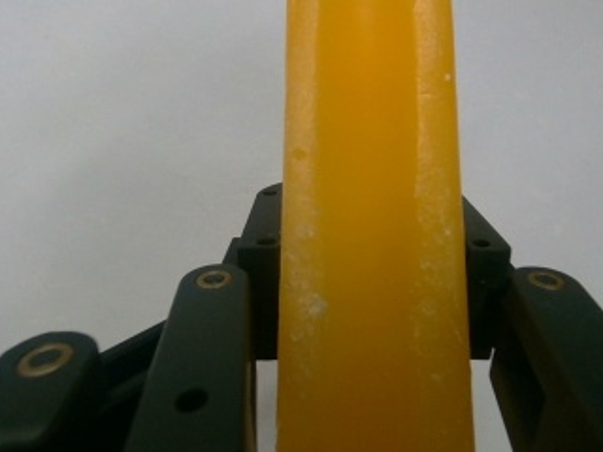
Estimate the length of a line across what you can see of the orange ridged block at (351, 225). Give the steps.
Real size ≈ 3.3 cm
Endpoints: (283, 225), (462, 225)
Apparent size = 462 − 283 = 179 px
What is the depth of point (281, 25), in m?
0.205
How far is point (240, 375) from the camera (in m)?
0.057
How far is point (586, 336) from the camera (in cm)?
6.3
